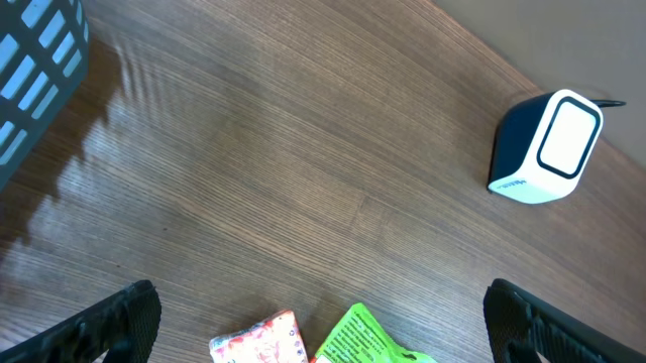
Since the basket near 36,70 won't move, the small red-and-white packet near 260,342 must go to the left in the image to meet it.
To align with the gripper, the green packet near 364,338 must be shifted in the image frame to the left.
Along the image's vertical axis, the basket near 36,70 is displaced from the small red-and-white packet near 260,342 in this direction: up.
